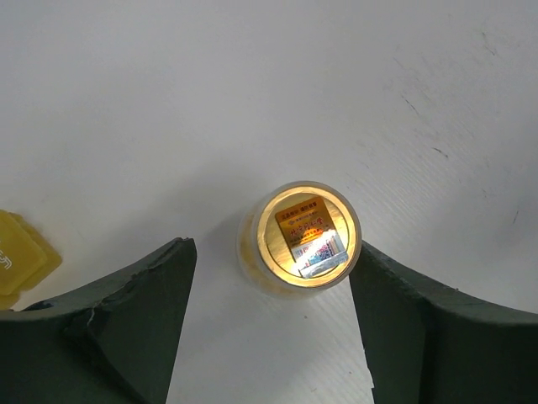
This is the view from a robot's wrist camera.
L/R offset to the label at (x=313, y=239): right by 15 mm
